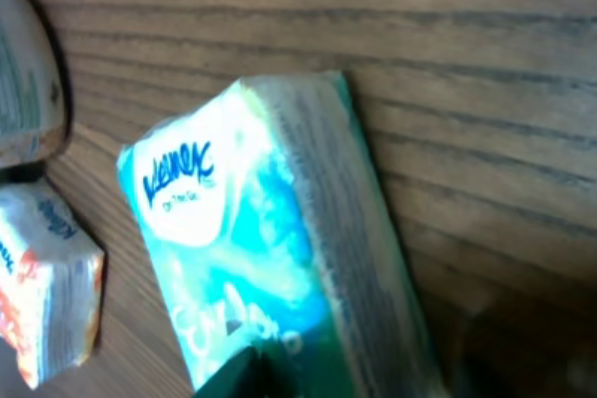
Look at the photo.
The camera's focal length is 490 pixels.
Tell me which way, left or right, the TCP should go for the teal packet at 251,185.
left

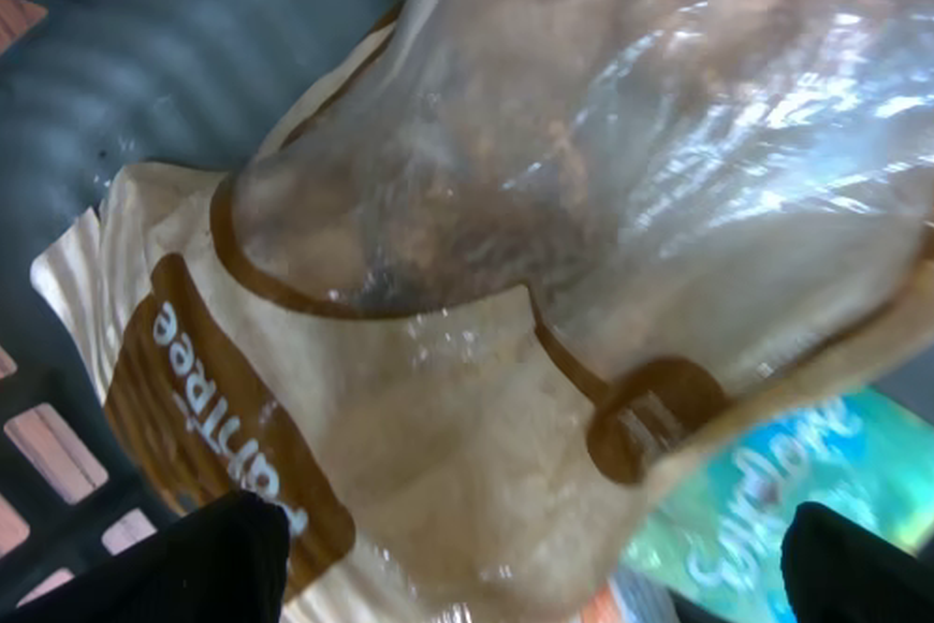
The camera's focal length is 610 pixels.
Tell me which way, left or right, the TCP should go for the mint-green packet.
right

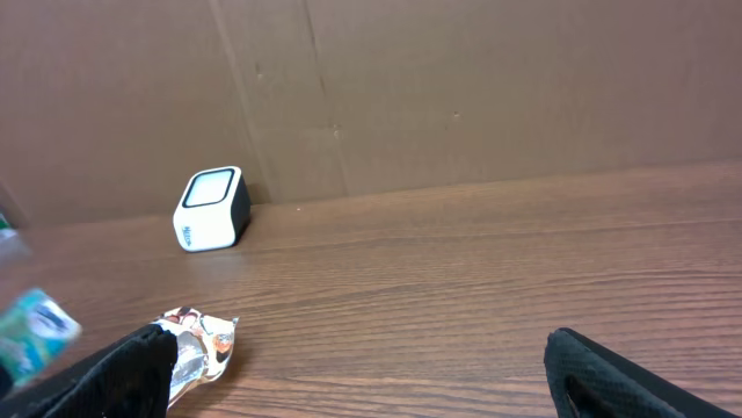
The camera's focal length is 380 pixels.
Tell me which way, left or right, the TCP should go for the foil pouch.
left

